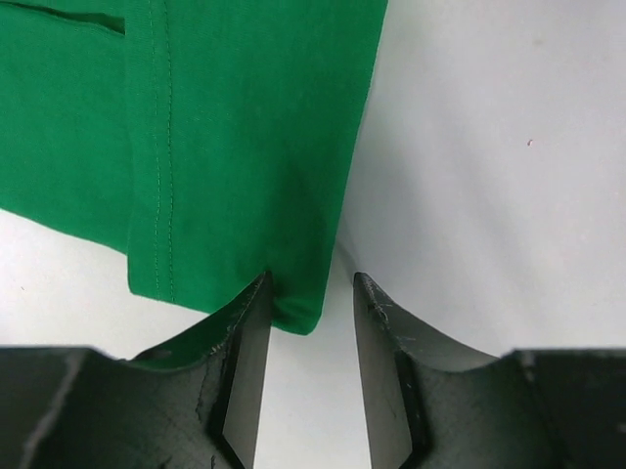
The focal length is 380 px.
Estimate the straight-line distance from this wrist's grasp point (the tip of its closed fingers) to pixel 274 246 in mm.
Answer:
21

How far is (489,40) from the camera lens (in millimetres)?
119

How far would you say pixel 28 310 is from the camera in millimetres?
228

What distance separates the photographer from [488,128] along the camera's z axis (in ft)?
0.41

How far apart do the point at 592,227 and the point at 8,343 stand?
0.32 metres

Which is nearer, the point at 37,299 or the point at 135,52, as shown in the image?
the point at 135,52

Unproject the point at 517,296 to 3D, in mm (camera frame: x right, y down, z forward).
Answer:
(73, 21, 138)

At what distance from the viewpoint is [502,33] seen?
11.7cm

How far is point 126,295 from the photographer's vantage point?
20.0 cm

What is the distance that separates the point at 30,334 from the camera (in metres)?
0.23

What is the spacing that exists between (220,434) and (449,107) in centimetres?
11.7

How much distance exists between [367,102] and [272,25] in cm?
4.2

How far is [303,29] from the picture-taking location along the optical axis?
0.13 metres

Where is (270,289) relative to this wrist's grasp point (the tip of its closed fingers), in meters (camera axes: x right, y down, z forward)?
(-0.015, 0.002, -0.005)

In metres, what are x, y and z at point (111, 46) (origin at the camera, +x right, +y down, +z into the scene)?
(-0.084, -0.078, 0.154)

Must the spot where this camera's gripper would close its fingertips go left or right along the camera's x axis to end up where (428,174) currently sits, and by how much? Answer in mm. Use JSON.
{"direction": "right", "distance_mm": 42}

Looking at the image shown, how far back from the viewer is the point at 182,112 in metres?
0.15

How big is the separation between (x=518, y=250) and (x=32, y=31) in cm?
21.9

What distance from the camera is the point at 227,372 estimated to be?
7.5cm

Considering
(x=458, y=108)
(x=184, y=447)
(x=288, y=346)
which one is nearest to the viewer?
(x=184, y=447)

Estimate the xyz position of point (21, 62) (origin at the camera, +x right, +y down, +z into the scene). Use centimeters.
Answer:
(-13.4, -8.0, 17.3)

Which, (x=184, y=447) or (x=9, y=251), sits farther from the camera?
(x=9, y=251)

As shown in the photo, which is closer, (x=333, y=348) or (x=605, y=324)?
(x=605, y=324)

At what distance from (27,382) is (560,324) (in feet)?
0.51

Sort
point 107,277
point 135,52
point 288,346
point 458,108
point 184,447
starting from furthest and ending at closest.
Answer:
point 107,277 → point 288,346 → point 135,52 → point 458,108 → point 184,447

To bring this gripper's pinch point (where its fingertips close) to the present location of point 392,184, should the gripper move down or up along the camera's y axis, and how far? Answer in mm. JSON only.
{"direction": "up", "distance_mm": 37}

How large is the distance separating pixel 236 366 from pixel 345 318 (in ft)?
0.28
